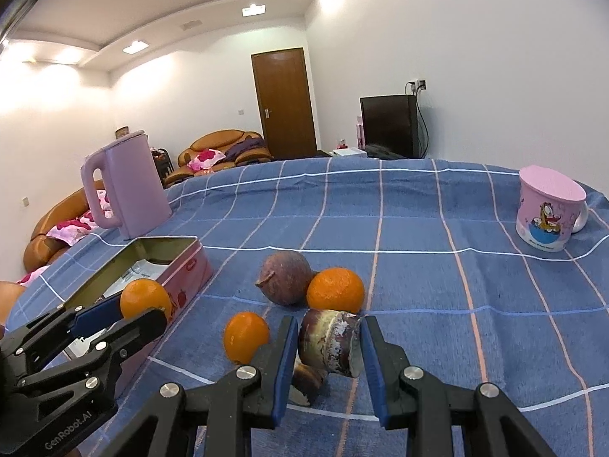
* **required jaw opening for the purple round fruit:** 42mm.
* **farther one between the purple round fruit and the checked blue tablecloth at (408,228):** The checked blue tablecloth.
